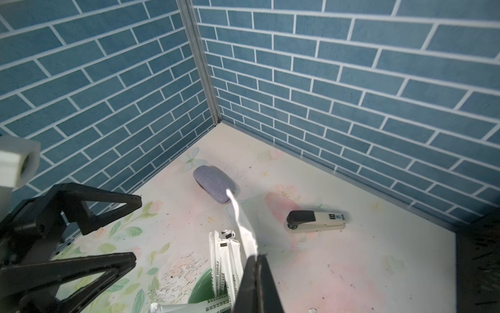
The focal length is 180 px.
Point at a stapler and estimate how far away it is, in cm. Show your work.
Pixel: (302, 221)
Edges: (286, 221), (345, 221)
Size in pixels = 345 - 286 = 59 px
Physical size ≈ 15.1 cm
Depth = focal length · physical size / size in pixels = 180 · 15.1 / 59 = 46.1 cm
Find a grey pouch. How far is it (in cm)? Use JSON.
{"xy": [211, 177], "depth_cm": 55.8}
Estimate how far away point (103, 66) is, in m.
0.461
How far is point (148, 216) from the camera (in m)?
0.532
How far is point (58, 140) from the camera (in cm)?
44.4
